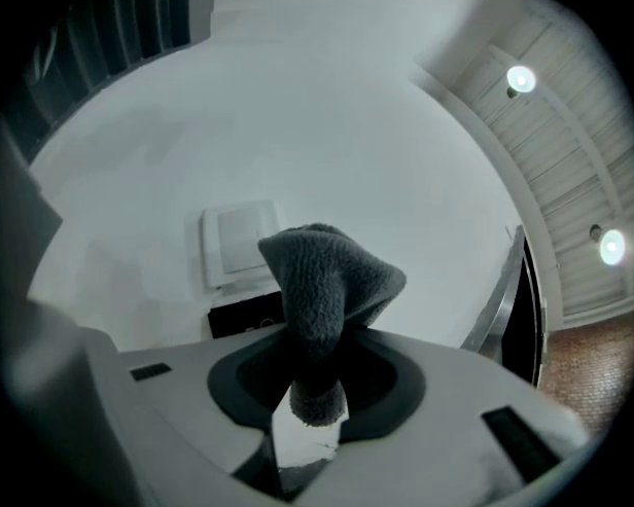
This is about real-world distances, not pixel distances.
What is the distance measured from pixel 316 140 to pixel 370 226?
0.170m

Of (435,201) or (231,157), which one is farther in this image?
(435,201)

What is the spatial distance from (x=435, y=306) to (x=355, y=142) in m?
0.318

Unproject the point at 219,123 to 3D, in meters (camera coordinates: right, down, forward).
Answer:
(-0.162, -0.212, 0.183)

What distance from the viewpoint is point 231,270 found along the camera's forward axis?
0.141m

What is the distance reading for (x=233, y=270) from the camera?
0.141 meters

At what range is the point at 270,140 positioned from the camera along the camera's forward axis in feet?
0.649

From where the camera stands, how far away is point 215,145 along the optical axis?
0.172 m

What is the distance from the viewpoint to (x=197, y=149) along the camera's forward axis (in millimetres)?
162

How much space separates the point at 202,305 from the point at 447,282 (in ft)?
1.140

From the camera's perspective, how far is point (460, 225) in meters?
0.283

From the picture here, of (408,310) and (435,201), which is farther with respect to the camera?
(435,201)

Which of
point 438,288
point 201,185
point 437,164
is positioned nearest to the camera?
point 201,185

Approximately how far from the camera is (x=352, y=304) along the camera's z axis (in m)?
0.088

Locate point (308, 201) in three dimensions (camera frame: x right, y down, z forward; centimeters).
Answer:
(-1.1, -6.6, 18.7)

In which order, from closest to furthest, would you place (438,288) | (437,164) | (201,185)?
(201,185)
(438,288)
(437,164)

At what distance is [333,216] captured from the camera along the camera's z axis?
192 mm

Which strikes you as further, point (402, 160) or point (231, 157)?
point (402, 160)

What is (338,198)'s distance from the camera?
0.201 metres

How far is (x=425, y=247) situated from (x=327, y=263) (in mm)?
224

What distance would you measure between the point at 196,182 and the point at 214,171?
0.028 meters

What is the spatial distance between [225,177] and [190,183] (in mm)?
46

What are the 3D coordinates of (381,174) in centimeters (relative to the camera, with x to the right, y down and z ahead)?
(11.3, -13.8, 24.2)
